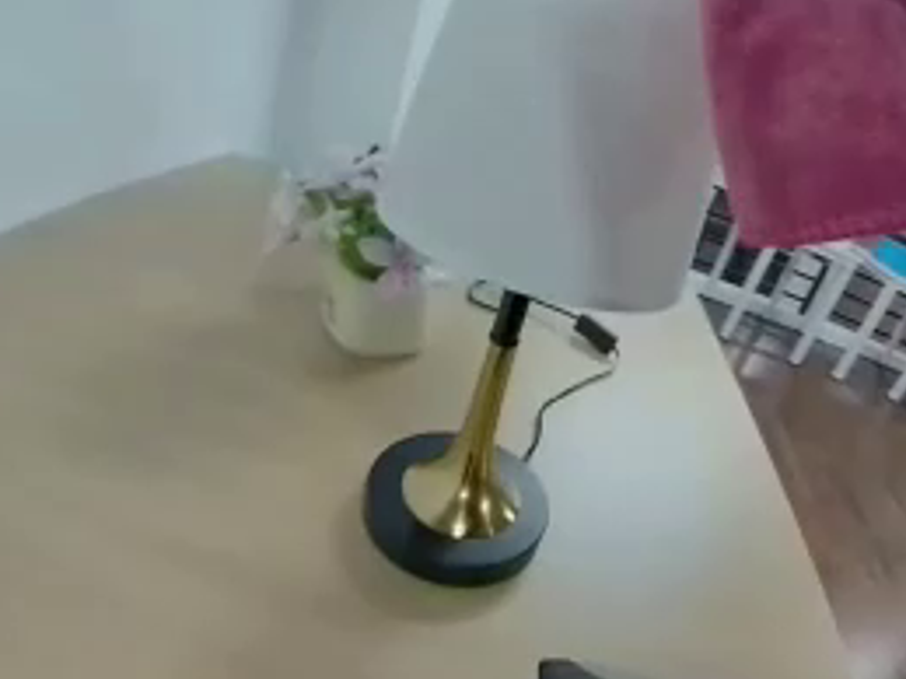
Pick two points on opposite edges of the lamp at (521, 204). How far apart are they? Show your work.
Physical span ≈ 13.2 cm
Opposite edges: (385, 168), (690, 249)
Span in the image = √((690 - 385)² + (249 - 168)²) = 316 px
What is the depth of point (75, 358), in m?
0.370
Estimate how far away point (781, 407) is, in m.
2.566
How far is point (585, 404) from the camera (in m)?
0.541
